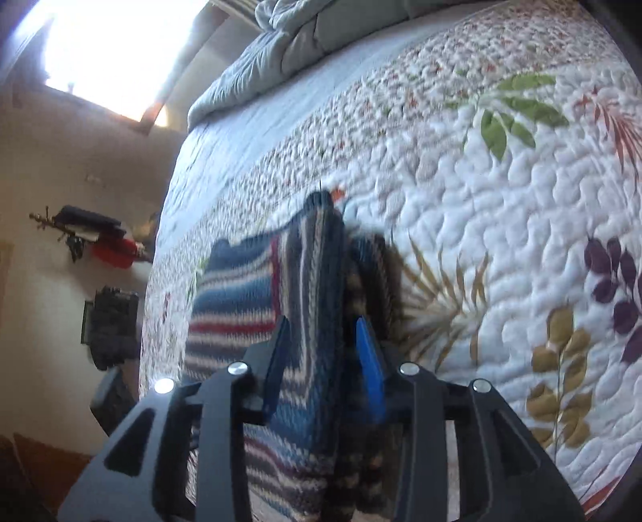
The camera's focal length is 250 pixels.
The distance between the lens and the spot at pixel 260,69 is 0.506 m.
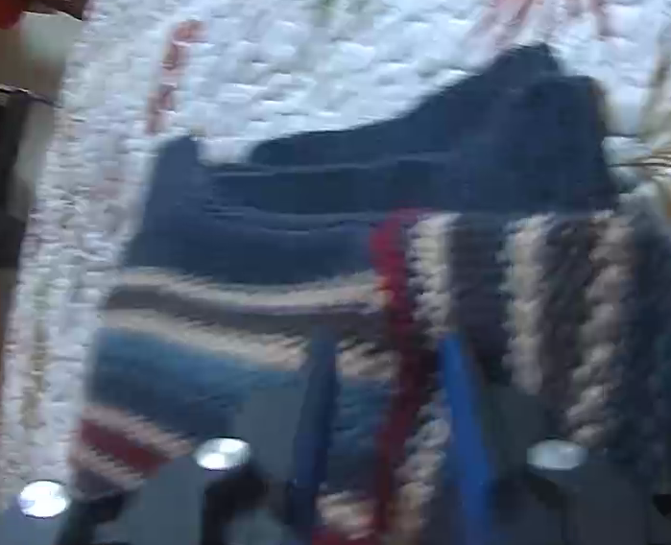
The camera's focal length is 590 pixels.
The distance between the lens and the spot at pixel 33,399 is 0.633 m.
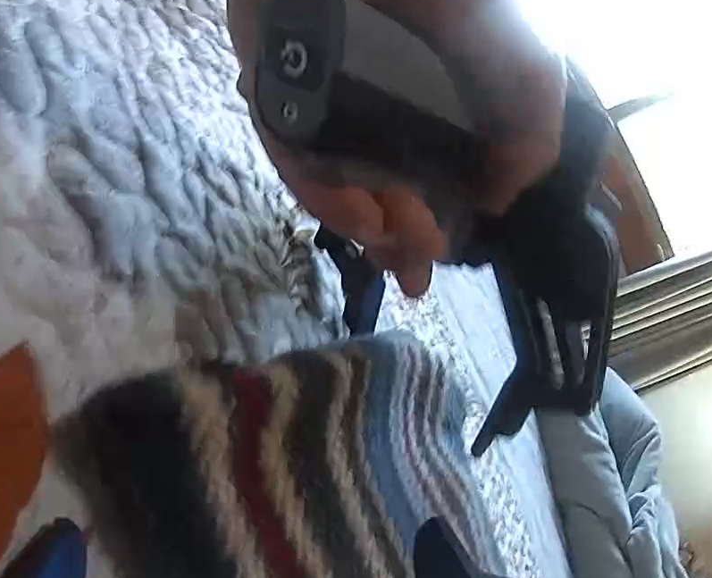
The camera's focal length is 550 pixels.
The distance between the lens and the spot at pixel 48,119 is 0.142 m.
